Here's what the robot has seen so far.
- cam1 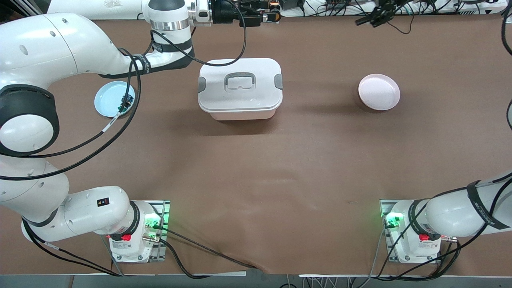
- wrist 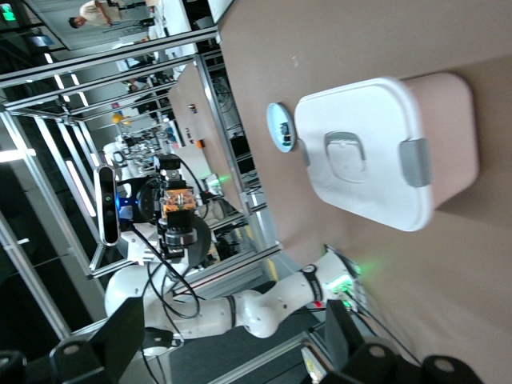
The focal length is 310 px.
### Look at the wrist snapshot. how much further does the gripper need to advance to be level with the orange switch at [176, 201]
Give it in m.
approximately 0.200 meters

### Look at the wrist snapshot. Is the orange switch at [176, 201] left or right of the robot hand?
left

